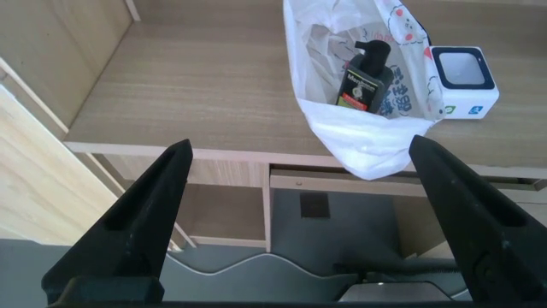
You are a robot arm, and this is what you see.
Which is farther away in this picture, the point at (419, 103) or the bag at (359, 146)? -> the point at (419, 103)
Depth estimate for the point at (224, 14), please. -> 62.8 cm
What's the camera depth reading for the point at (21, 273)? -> 99.6 cm
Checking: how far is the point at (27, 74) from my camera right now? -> 36.7 cm
